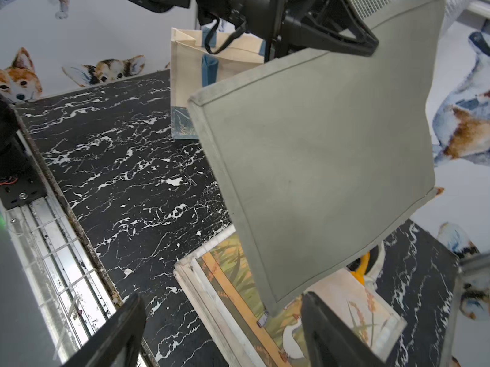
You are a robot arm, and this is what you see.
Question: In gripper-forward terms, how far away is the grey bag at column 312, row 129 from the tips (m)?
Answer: 0.144

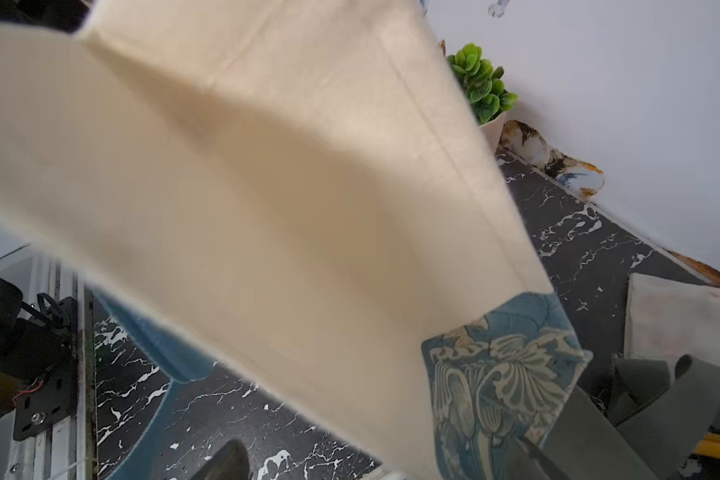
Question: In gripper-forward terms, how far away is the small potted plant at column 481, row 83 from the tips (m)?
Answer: 0.376

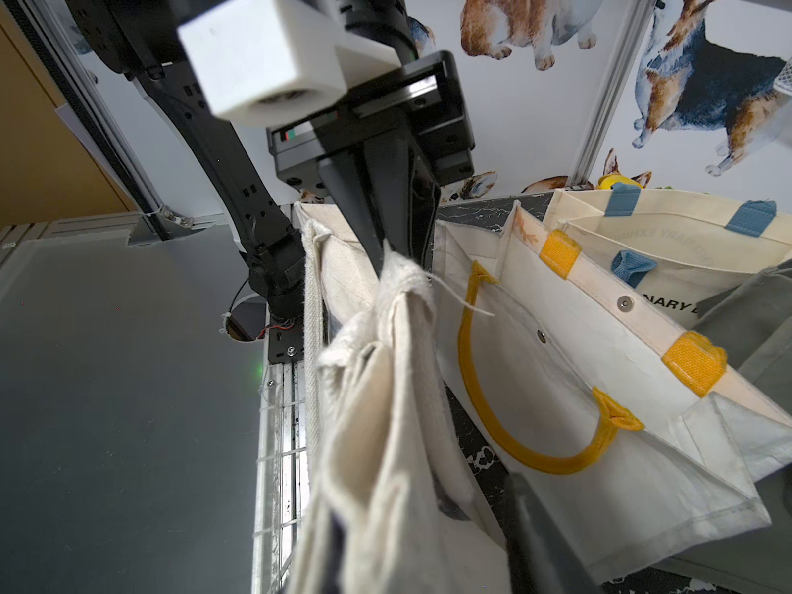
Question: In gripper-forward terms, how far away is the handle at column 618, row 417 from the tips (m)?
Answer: 0.109

